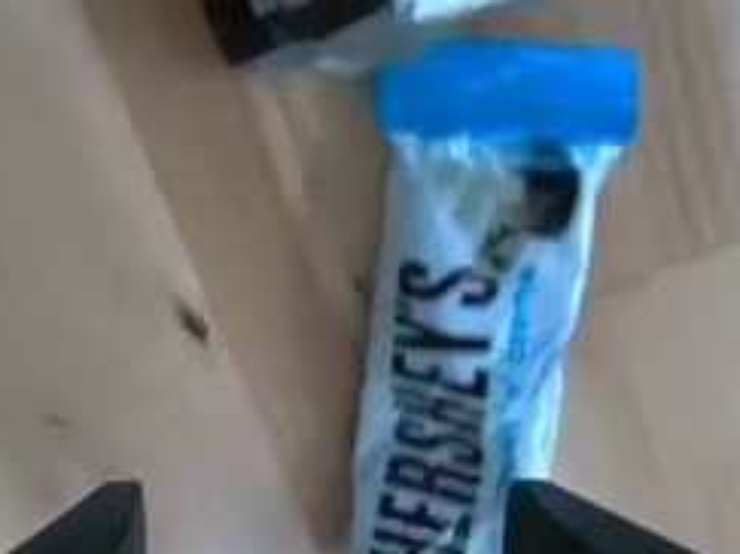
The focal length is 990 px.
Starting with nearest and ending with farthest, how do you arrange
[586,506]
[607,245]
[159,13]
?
[586,506]
[159,13]
[607,245]

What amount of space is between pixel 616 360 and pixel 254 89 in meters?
0.074

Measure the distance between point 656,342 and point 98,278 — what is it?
88 millimetres

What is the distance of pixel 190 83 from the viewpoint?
0.129m

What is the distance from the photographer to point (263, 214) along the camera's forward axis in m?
0.138

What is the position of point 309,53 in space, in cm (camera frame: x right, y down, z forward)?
(-0.8, -2.6, 11.7)

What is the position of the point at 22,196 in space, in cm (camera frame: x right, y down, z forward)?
(-4.7, -1.1, 12.9)

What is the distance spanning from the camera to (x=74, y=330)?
138mm

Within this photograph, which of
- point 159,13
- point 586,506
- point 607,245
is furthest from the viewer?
point 607,245

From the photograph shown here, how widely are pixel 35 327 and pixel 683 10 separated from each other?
0.325ft

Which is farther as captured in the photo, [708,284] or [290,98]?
[708,284]

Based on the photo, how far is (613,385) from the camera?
0.165 m

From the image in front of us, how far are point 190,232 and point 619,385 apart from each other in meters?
0.075

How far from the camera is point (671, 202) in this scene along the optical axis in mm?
153

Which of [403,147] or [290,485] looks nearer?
[403,147]

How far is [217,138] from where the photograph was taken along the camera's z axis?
13.2 cm

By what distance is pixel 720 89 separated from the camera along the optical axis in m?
0.148

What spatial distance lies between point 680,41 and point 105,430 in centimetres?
9.9

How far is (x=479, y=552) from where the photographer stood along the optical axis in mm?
149

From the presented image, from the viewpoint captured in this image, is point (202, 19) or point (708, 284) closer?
point (202, 19)

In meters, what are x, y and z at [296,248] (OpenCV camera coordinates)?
(-0.011, -0.004, 0.141)

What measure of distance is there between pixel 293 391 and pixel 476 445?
0.029 metres

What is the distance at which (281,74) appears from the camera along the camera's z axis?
0.128 metres
